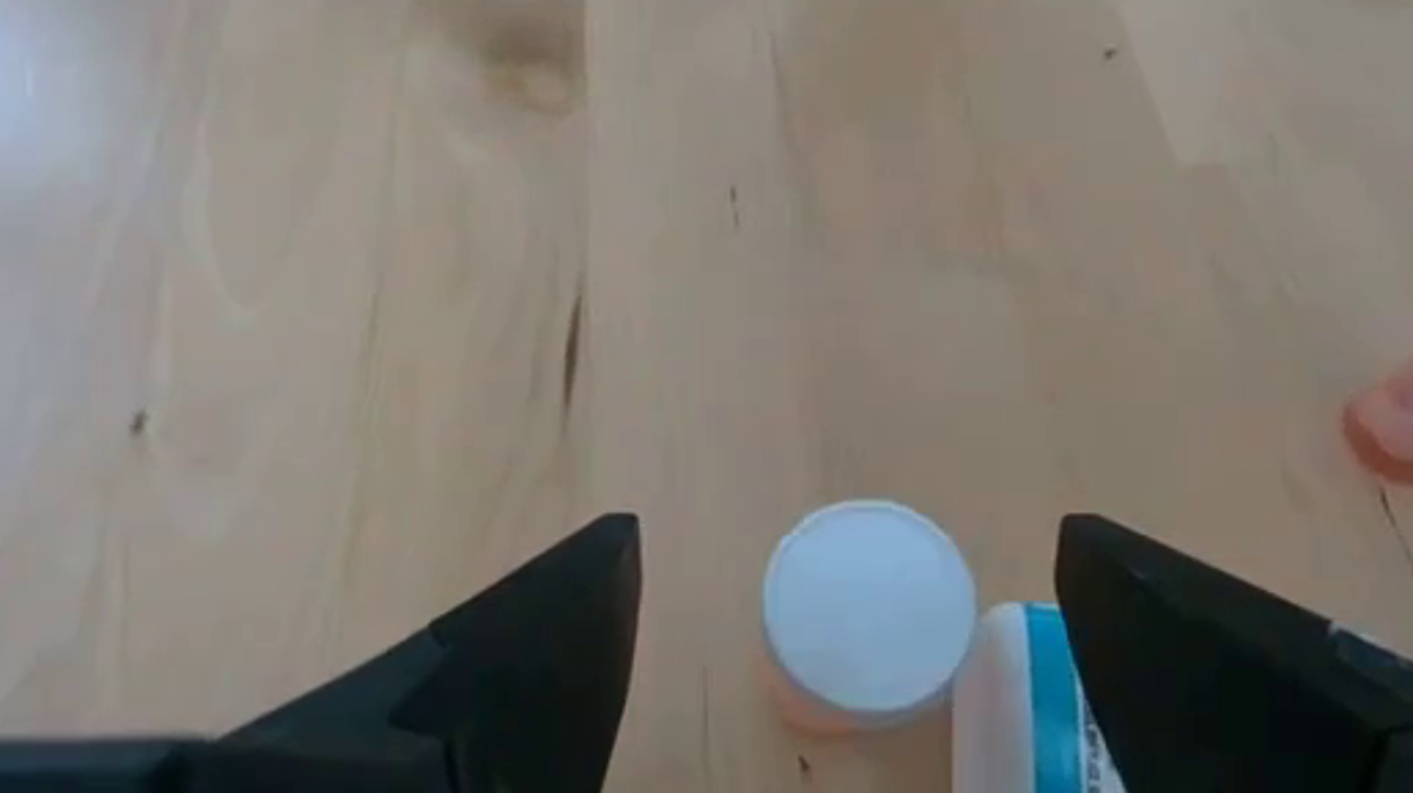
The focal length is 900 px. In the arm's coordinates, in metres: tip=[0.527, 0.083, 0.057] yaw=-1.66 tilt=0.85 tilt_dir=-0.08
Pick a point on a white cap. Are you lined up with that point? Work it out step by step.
White cap: at (871, 591)
Where the gripper would land if it went straight down: (861, 567)
Offset right in the image ≈ 0.001 m
Offset up in the image ≈ -0.003 m
Image right, in the arm's axes = (cos(yaw), sin(yaw)) = (cos(-1.66), sin(-1.66)) = (-0.089, -0.996)
Image up, in the arm's axes = (-sin(yaw), cos(yaw)) = (0.996, -0.089)
Move = offset right * image right + offset up * image up = 0.001 * (-0.089, -0.996) + (-0.003) * (0.996, -0.089) = (-0.003, -0.001) m
New position = tip + move = (0.527, 0.083) + (-0.003, -0.001) = (0.524, 0.082) m
Distance to move = sqrt((-0.003)^2 + (-0.001)^2) = 0.003 m
Lined up (within 0.02 m)? 0.003 < 0.02, so yes
